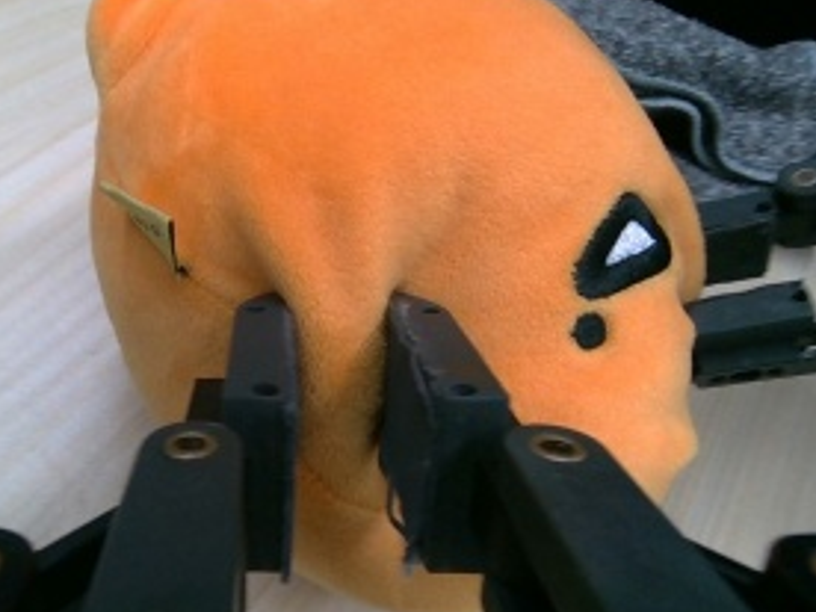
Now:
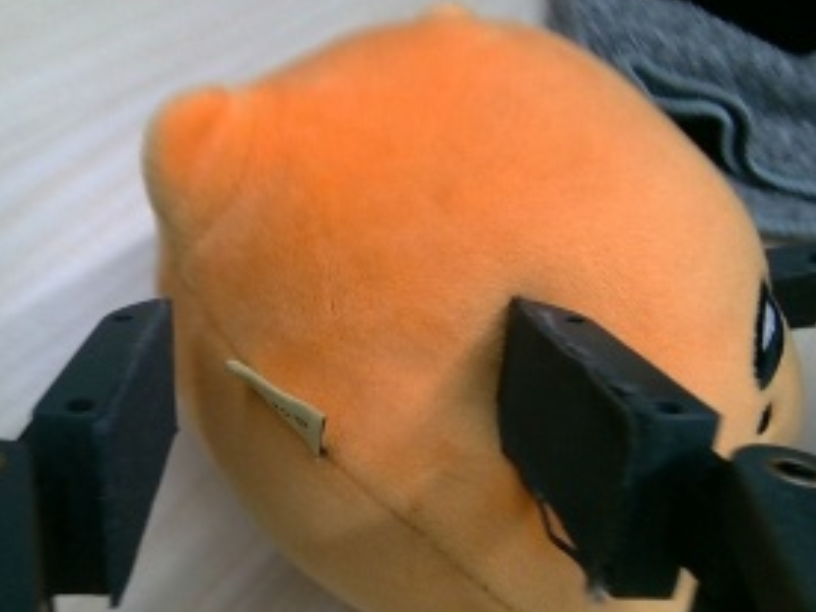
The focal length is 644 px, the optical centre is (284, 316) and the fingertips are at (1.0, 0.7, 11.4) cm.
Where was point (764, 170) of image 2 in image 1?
[737, 164]
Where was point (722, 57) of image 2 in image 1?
[687, 54]
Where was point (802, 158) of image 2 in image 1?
[775, 151]
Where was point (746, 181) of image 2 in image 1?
[720, 177]
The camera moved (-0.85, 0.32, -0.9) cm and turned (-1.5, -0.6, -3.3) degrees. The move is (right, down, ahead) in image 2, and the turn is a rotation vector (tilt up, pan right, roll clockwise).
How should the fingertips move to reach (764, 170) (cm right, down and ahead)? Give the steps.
Same point in image 1: (737, 164)
Lens distortion: small
Corrected for the turn = (737, 164) rotated by (1.5, 0.6, 3.3) degrees = (759, 172)
Parallax in x = 759 - 764 = -5 px, too small to triangulate
Depth ≈ 26.5 cm
Right of the camera ≈ 20.0 cm
Down from the camera ≈ -6.1 cm
Offset = (right, down, depth) - fingertips = (20.0, -6.1, 26.5) - (1.0, 0.7, 11.4) = (19.0, -6.8, 15.1) cm
Is that point where the fingertips would close? no
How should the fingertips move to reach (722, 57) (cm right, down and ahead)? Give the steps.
Same point in image 1: (687, 54)
Lens distortion: small
Corrected for the turn = (687, 54) rotated by (1.5, 0.6, 3.3) degrees = (716, 57)
Parallax in x = 716 - 722 = -6 px, too small to triangulate
Depth ≈ 27.3 cm
Right of the camera ≈ 18.8 cm
Down from the camera ≈ -11.1 cm
Offset = (right, down, depth) - fingertips = (18.8, -11.1, 27.3) - (1.0, 0.7, 11.4) = (17.8, -11.8, 15.9) cm
Is that point where the fingertips would close? no
